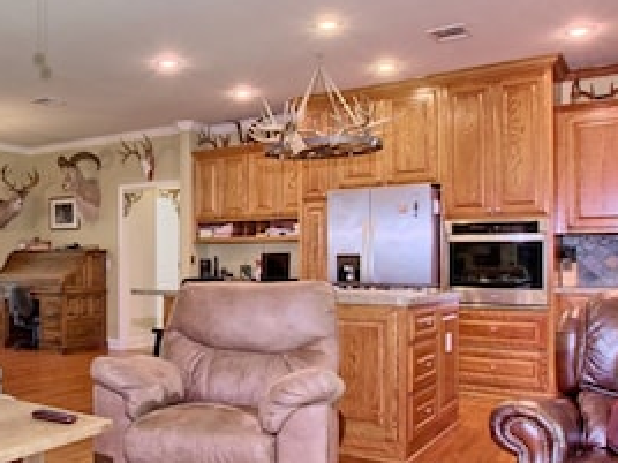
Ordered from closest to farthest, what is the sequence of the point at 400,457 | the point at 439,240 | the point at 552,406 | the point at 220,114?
the point at 552,406 < the point at 400,457 < the point at 439,240 < the point at 220,114

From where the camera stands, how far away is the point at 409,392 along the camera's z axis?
3.87 m

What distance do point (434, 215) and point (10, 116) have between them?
4.42 metres

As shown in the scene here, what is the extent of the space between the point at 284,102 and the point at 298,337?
13.6 feet

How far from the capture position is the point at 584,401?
9.07 ft

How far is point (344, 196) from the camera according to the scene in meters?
6.27

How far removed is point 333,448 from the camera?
2735 mm

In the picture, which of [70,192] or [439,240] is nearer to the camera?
[439,240]

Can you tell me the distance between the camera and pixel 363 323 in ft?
12.9

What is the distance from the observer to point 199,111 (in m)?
6.97

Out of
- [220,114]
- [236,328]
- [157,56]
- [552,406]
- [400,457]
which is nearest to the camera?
[552,406]

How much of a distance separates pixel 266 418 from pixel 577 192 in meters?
4.06

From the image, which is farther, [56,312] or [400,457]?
[56,312]

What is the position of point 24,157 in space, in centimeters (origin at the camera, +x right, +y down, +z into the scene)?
(-394, -104, 843)

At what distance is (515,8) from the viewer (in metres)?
4.56

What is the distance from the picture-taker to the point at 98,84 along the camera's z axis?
5.61 meters

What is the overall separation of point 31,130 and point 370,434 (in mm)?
5578

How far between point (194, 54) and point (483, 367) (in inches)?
133

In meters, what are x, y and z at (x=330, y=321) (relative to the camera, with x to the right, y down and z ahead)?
(0.07, 0.42, 3.12)

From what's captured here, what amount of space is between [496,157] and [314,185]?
1585 mm

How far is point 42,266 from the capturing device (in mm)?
7863

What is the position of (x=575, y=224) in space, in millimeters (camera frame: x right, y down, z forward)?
(1960, -39, 5787)

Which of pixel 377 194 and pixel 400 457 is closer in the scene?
pixel 400 457
